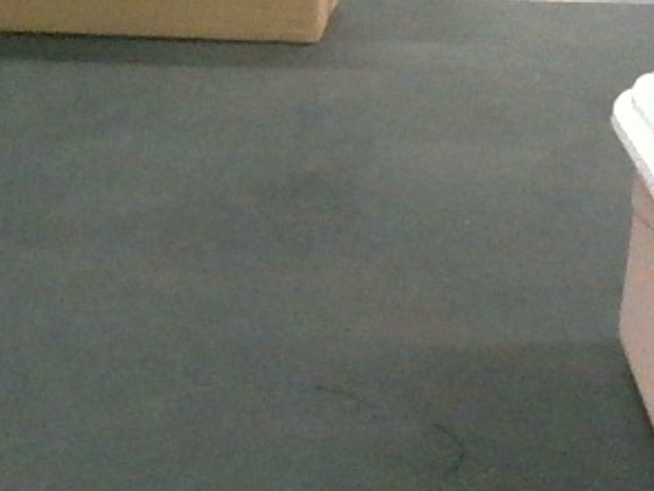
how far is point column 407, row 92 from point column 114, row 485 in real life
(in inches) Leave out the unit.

26.7

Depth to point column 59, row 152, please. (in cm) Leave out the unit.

83.7

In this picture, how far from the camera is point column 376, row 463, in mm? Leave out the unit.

438

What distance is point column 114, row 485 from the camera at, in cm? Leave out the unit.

42.5

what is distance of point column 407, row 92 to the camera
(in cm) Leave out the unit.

101.3

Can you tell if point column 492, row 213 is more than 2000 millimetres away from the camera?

No

